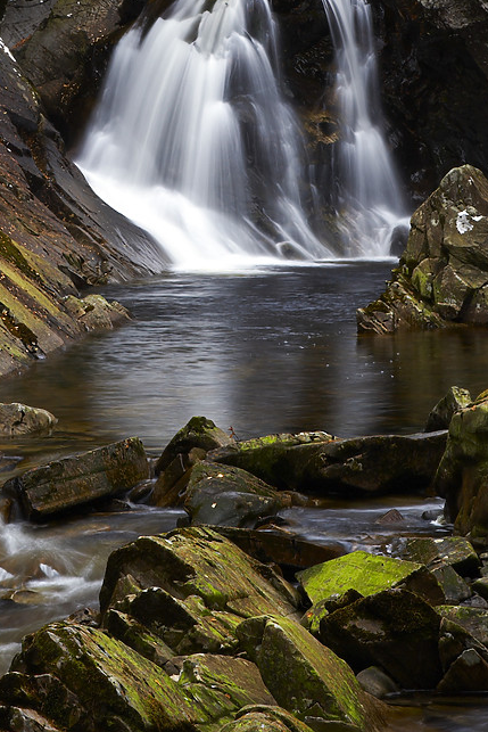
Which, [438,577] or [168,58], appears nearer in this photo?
[438,577]

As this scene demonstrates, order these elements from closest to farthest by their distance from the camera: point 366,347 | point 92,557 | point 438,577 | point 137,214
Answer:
point 438,577, point 92,557, point 366,347, point 137,214

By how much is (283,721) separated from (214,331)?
46.8ft

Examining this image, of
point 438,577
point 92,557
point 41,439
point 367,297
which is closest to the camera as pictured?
point 438,577

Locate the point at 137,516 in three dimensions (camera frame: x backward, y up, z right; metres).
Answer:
(-8.87, -1.26, -0.90)

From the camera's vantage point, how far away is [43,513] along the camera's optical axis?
28.6 feet

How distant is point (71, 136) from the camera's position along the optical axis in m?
29.3

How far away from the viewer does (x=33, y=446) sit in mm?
11073

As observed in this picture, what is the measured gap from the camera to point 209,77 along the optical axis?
101 ft

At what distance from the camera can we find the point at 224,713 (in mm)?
4706

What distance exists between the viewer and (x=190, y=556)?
6.12 m

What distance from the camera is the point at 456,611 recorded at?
632 centimetres

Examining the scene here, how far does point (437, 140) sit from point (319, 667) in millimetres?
31047

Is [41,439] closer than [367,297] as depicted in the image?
Yes

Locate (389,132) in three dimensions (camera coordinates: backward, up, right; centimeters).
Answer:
(-3471, 717, 449)

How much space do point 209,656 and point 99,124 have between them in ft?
85.1

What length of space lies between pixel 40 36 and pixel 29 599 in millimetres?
24547

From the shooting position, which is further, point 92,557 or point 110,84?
point 110,84

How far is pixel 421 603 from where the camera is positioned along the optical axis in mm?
5746

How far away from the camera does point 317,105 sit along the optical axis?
3350cm

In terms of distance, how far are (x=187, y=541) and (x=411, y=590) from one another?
53.4 inches

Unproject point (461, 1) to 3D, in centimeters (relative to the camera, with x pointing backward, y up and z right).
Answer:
(-3134, 994, 595)

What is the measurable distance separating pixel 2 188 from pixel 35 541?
13362mm
